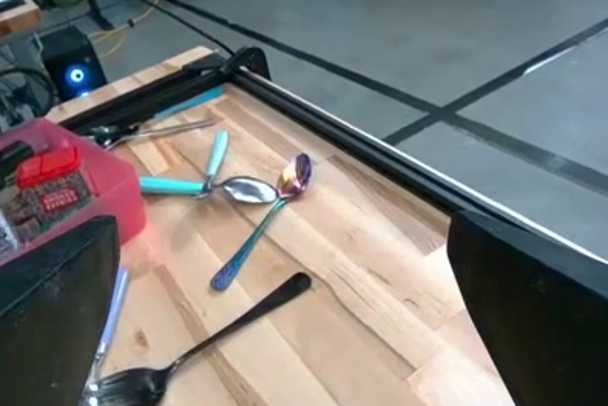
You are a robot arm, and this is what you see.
The spoon at (x=293, y=179) lies roughly 16.0 in from the fingertips.
